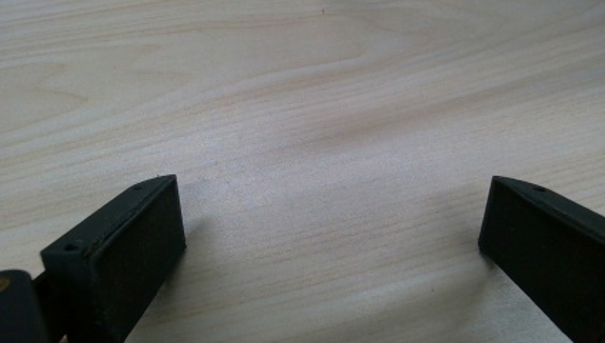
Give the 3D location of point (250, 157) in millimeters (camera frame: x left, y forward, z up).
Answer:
(19, 112, 5)

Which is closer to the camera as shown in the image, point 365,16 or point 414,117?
point 414,117

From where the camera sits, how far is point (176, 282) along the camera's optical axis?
9.3 cm

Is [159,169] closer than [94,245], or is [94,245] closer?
[94,245]

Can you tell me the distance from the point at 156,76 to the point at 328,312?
11.2 cm

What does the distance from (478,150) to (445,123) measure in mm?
15

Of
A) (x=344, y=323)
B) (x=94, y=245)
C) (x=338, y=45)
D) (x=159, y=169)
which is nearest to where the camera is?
(x=94, y=245)

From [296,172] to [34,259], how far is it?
8.7cm

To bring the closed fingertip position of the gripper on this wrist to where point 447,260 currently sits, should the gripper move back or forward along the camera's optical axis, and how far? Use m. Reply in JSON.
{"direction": "back", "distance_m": 0.018}

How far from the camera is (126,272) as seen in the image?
6.3cm

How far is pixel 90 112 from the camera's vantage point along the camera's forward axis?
0.396 ft

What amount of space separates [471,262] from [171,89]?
0.13 meters

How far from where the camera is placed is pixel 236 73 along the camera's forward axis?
0.13 metres

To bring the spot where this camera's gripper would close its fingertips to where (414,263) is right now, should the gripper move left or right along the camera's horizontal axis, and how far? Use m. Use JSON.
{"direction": "right", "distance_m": 0.025}

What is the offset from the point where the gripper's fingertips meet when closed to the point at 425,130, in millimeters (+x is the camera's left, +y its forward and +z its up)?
(-37, 3, 23)

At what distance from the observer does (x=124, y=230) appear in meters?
0.06

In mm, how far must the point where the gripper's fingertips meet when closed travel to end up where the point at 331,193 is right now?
8

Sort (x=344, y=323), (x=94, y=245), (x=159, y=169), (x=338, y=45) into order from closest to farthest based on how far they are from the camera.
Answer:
1. (x=94, y=245)
2. (x=344, y=323)
3. (x=159, y=169)
4. (x=338, y=45)

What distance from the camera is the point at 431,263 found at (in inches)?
3.76

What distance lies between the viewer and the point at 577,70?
0.13m

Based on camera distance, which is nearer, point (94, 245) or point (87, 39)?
point (94, 245)

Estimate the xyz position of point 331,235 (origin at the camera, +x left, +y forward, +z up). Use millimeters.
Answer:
(-9, 99, -20)

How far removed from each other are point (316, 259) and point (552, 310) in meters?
0.06

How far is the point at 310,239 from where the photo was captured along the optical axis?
9.9 centimetres

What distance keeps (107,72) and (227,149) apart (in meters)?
0.07

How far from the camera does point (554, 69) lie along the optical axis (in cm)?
12.9

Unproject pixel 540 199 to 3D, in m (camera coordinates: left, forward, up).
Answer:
(-0.053, 0.069, -0.006)
